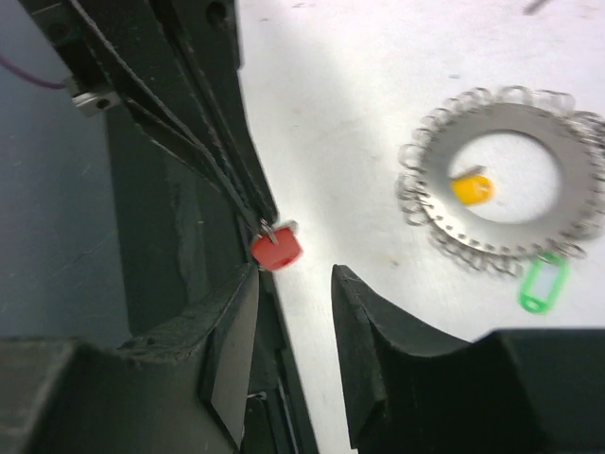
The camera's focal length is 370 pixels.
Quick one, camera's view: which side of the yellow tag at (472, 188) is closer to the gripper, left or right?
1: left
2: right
1
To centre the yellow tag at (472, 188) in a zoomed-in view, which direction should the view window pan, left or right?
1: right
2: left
1
